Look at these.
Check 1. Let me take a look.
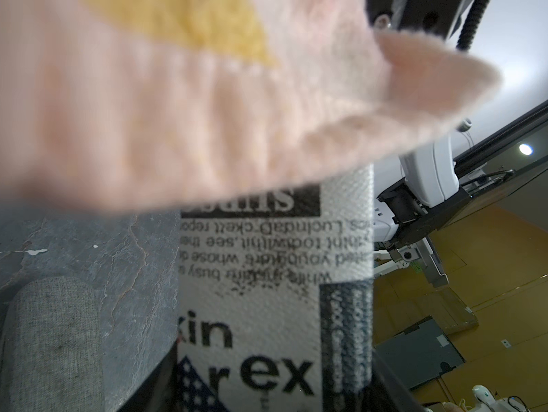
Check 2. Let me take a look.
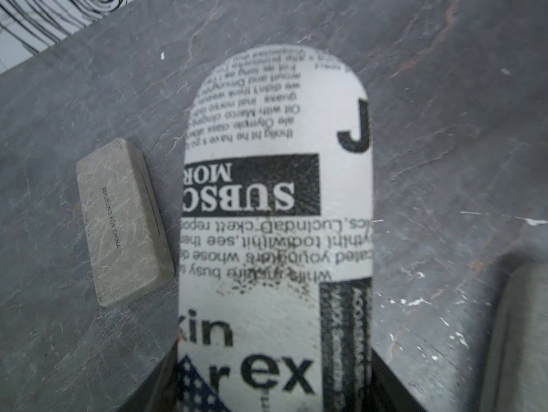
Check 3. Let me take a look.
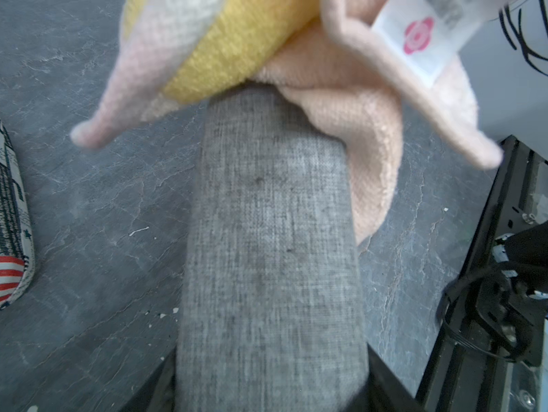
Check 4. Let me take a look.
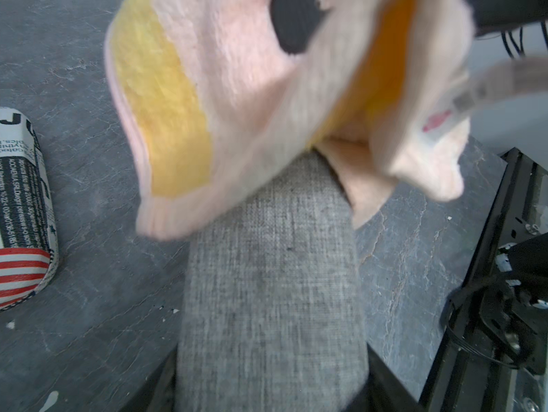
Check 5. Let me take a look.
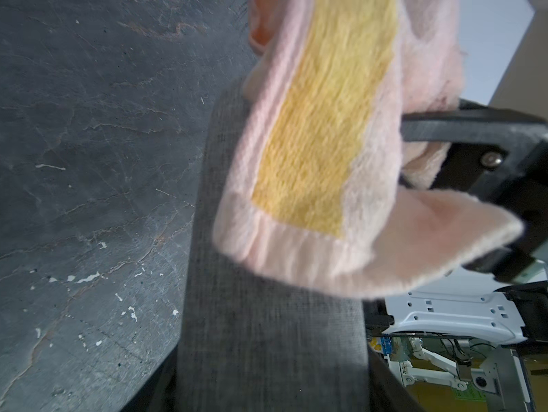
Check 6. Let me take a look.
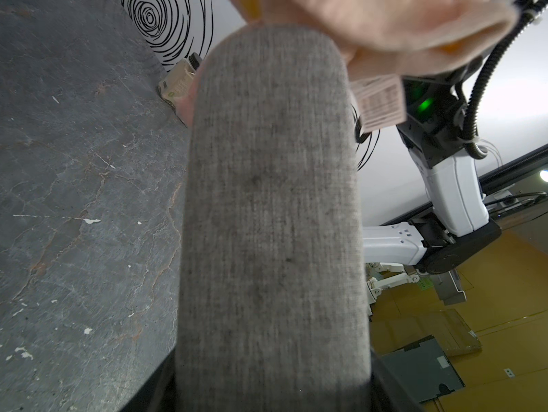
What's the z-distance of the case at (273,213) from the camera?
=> about 6.5 cm
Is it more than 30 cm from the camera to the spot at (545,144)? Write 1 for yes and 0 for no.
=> 1
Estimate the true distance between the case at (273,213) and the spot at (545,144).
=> about 86.6 cm
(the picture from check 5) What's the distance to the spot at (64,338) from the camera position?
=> about 14.0 cm
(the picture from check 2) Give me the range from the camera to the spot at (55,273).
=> about 26.7 cm
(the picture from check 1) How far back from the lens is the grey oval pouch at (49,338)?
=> about 18.1 cm
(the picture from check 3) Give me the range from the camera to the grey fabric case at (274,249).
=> about 7.4 cm
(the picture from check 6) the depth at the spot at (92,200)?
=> about 25.7 cm
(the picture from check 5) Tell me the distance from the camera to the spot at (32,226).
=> about 13.9 cm
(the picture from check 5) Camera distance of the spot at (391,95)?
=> about 6.1 cm
